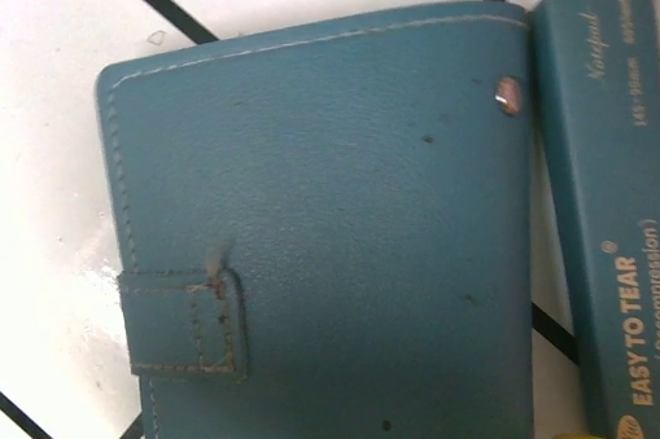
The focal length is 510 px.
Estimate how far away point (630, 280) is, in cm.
9.1
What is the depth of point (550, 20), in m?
0.088
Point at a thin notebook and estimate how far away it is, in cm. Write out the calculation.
Position in the image: (319, 180)
Endpoints: (123, 296), (528, 290)
Size in pixels = √((528 - 123)² + (296 - 290)²) = 405 px
True size ≈ 7.5 cm
Distance = focal length · true size / size in pixels = 510 · 7.5 / 405 = 9.4 cm
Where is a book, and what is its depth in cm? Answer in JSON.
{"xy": [604, 122], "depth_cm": 8.9}
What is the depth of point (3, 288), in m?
0.123
